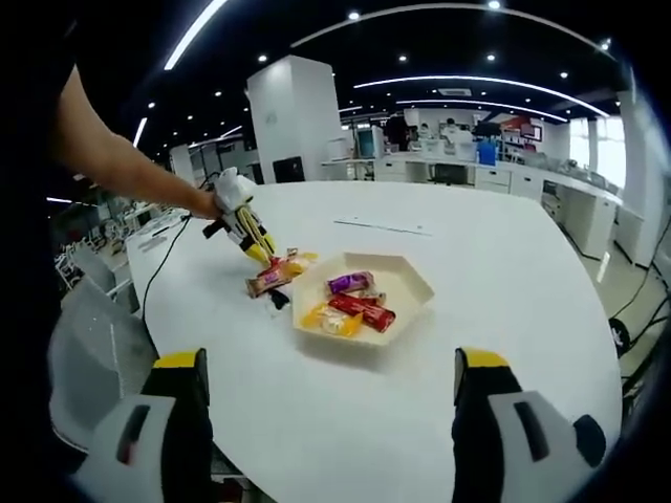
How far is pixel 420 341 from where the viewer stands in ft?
0.83

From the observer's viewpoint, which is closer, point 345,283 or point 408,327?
point 408,327

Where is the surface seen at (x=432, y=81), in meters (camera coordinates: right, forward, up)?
(2.530, 3.845, 4.356)

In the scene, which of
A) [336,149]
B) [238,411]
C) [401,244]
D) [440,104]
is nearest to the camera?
[238,411]

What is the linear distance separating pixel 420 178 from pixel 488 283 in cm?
271.5

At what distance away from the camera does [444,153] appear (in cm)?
197.1

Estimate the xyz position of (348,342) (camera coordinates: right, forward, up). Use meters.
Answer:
(0.019, 0.242, -0.103)

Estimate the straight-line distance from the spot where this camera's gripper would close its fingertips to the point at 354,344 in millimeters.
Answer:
123

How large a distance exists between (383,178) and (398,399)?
249.0 centimetres

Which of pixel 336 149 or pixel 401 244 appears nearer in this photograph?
pixel 401 244

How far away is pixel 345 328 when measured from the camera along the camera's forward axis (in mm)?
271

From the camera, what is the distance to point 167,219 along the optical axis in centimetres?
124.4

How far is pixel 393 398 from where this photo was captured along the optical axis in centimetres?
19.1

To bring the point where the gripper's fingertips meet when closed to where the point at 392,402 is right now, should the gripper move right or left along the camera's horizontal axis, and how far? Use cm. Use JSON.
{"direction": "right", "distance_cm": 5.2}

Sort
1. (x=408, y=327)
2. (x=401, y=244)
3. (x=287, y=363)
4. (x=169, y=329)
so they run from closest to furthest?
1. (x=287, y=363)
2. (x=408, y=327)
3. (x=169, y=329)
4. (x=401, y=244)

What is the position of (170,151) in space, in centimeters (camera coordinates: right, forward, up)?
(-466.5, 459.6, 296.6)

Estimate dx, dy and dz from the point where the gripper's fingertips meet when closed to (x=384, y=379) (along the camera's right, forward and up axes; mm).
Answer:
(47, 86, -86)

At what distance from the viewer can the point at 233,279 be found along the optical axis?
452 millimetres

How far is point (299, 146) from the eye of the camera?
9.181ft

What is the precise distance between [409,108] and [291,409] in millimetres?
7041

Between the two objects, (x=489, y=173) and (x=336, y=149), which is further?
(x=336, y=149)

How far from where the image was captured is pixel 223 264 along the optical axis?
0.52m

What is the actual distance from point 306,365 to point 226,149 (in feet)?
20.88

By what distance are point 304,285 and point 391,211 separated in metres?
0.46

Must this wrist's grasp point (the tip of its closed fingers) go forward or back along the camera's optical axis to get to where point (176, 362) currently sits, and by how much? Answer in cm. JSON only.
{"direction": "back", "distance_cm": 5.0}

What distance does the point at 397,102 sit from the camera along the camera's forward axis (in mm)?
4989

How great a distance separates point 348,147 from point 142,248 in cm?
264.3
